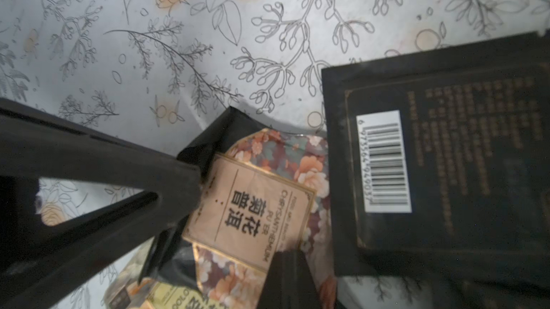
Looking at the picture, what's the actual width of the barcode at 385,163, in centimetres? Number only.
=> 1.6
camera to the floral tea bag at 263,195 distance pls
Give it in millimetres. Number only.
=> 102
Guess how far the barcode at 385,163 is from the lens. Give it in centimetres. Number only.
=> 9.3
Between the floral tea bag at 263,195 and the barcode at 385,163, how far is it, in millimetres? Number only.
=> 50
